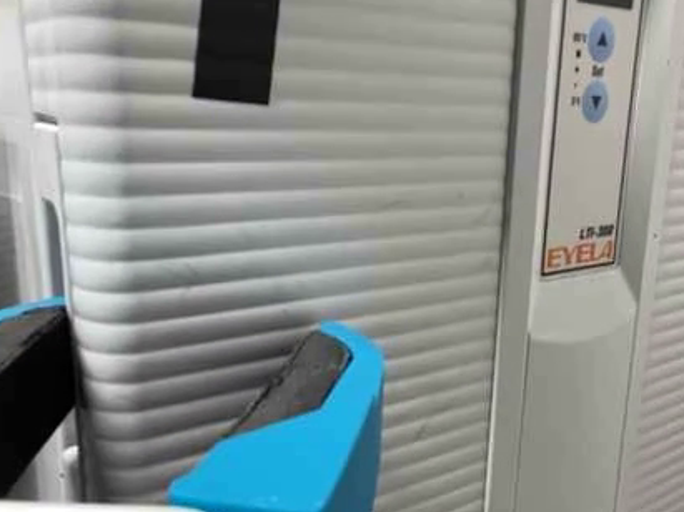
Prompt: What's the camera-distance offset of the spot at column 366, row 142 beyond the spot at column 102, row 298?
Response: 0.039m.

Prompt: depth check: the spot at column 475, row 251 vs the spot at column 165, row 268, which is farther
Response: The spot at column 475, row 251.

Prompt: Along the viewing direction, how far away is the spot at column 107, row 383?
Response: 0.165m.

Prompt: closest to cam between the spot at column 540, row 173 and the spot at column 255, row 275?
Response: The spot at column 255, row 275.

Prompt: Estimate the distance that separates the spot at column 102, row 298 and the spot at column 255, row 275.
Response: 0.039m.

